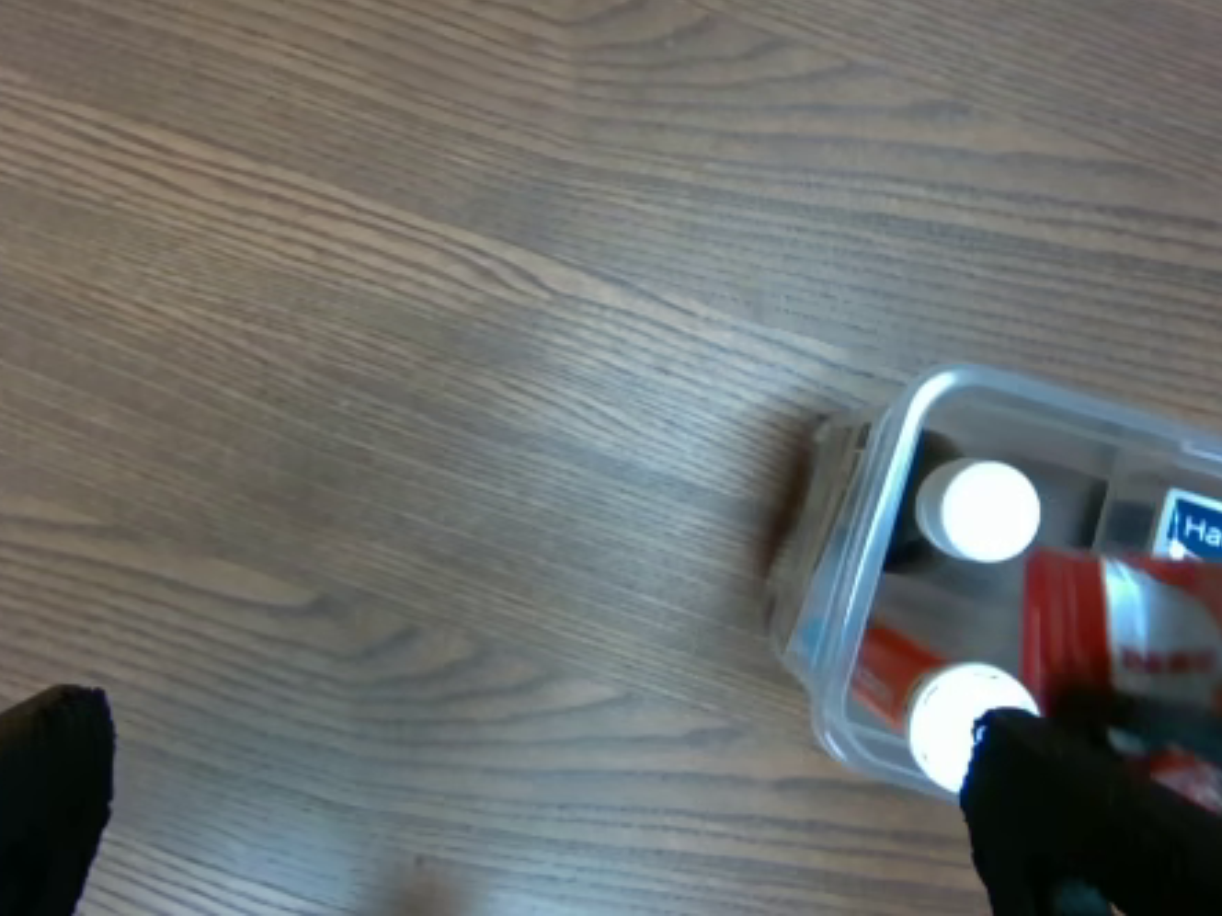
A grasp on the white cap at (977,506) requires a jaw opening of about 3.6 centimeters.
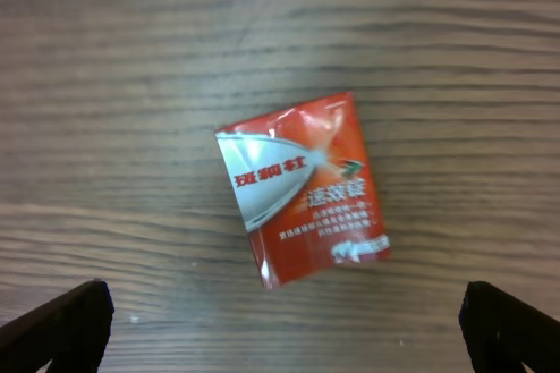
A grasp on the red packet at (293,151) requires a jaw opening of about 6.8 centimeters.
